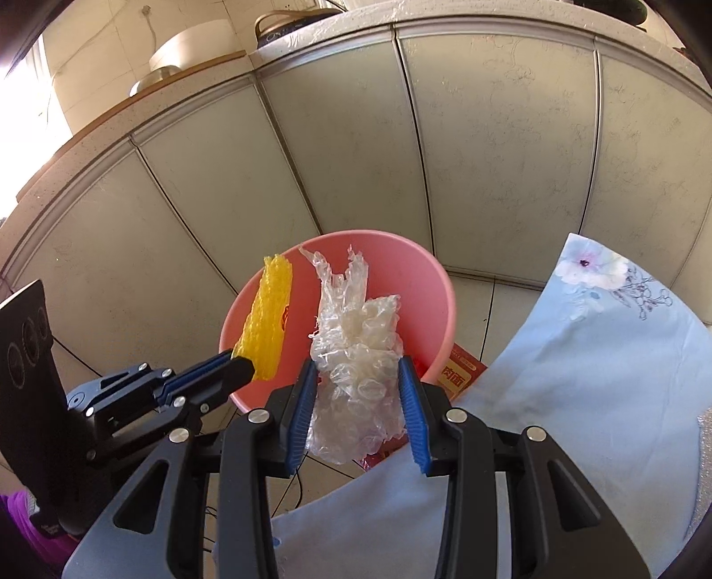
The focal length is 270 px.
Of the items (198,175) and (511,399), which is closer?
(511,399)

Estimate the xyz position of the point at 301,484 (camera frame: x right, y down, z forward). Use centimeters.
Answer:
(-13.4, 46.4, 54.2)

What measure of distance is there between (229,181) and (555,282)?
2.122ft

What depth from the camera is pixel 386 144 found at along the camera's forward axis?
0.567 metres

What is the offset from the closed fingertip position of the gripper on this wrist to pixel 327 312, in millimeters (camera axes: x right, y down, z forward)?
(-15, -28, 3)

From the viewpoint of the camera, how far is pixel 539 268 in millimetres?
629

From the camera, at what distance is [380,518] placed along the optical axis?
124mm

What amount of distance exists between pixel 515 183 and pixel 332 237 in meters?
0.455

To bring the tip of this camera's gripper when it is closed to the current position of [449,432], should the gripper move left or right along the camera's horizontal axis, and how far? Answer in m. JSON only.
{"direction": "right", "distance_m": 0.027}

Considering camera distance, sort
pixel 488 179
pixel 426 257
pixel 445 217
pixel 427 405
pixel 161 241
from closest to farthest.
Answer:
pixel 427 405 → pixel 426 257 → pixel 161 241 → pixel 488 179 → pixel 445 217

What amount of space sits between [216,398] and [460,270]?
76.9 cm

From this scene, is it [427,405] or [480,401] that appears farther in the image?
[480,401]

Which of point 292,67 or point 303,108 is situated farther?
point 303,108

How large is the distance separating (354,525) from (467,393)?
12.3cm

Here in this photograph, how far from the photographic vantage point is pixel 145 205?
387 mm

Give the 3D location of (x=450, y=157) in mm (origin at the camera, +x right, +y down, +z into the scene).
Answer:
(206, -300, 526)

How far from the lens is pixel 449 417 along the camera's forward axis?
0.246 feet

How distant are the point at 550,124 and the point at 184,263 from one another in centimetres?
79.7

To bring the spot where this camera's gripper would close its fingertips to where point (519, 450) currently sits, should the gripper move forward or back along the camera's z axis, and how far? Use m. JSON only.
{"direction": "back", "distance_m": 0.067}

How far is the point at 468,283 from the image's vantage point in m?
0.802

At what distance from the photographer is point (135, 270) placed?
1.305ft

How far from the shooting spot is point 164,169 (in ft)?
1.320

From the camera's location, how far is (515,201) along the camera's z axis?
0.529 metres

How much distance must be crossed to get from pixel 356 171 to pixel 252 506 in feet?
2.357

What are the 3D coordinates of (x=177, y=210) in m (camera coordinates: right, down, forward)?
(-0.368, -0.172, 0.455)

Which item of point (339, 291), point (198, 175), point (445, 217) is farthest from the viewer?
point (445, 217)

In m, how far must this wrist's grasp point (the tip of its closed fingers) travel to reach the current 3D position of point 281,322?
0.062
